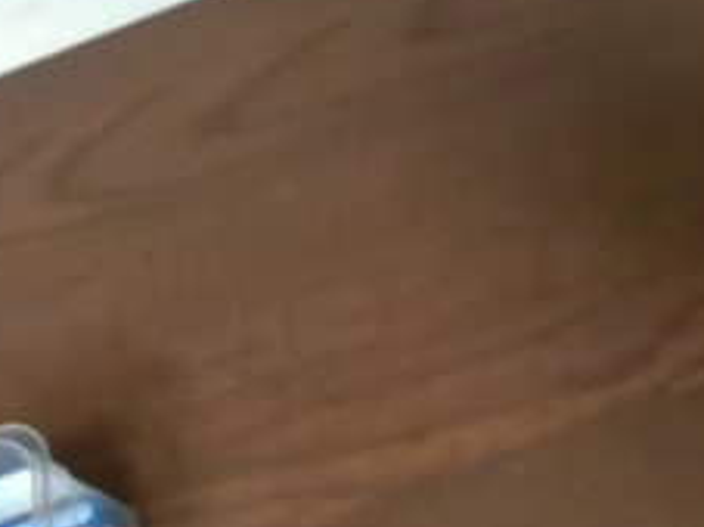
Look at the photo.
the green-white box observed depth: Green-white box not found.
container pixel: [32, 506]
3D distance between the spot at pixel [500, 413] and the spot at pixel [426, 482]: 4.7 centimeters.
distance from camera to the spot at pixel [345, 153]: 56.8 centimeters.
